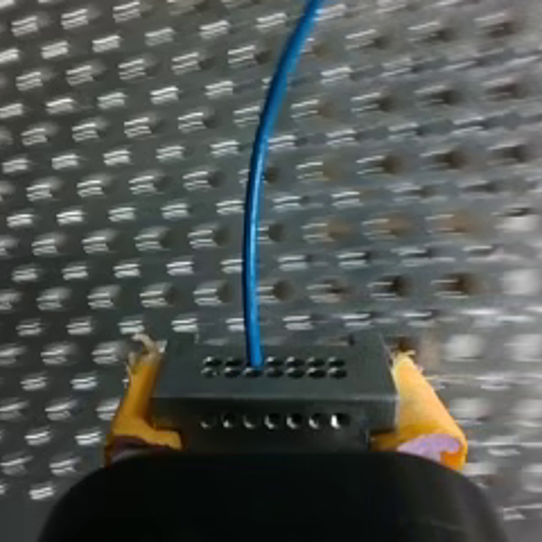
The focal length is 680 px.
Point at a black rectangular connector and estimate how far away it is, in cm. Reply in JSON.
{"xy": [303, 403], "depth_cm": 11.6}
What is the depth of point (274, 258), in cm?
22.8
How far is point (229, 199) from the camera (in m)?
0.23
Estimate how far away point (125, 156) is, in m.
0.24
